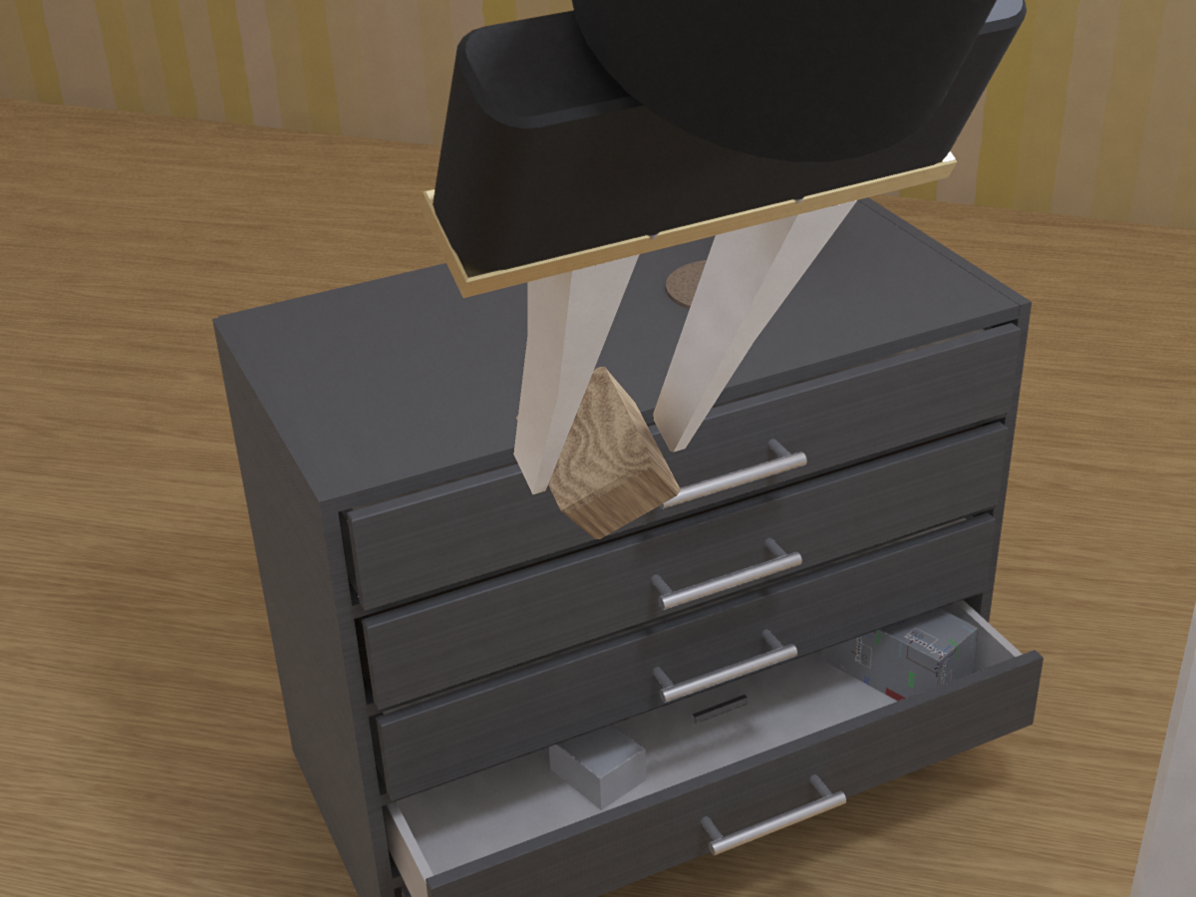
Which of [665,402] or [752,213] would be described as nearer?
[752,213]

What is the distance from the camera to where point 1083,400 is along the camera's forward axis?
6.939 feet

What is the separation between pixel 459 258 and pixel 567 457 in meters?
0.11

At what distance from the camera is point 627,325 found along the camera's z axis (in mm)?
1299

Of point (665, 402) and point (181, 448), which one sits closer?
point (665, 402)

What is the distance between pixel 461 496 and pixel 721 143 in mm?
883

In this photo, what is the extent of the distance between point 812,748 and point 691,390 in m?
0.97

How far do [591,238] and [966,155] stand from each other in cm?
242.0

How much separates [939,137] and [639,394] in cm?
88.3

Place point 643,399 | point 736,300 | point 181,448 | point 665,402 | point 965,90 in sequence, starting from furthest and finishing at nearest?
point 181,448
point 643,399
point 665,402
point 736,300
point 965,90

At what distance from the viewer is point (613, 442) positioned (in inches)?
15.74

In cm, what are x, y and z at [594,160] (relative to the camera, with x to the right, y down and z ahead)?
(-0.1, -5.1, 28.0)

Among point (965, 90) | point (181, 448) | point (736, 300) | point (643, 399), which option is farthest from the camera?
point (181, 448)

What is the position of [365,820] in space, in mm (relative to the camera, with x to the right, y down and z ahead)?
(-189, 303, 1285)

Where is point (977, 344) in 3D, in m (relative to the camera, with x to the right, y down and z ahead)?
(0.310, -0.085, 1.290)

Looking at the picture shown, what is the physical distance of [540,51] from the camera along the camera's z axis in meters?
0.27

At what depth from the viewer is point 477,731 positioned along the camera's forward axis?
49.46 inches

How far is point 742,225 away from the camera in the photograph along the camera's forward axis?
0.32 meters

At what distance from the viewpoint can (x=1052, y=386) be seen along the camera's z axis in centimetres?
214.7

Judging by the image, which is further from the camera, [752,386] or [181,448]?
[181,448]

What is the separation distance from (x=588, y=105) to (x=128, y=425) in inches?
77.73

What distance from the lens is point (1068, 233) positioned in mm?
2540

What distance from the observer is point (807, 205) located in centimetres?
32.7
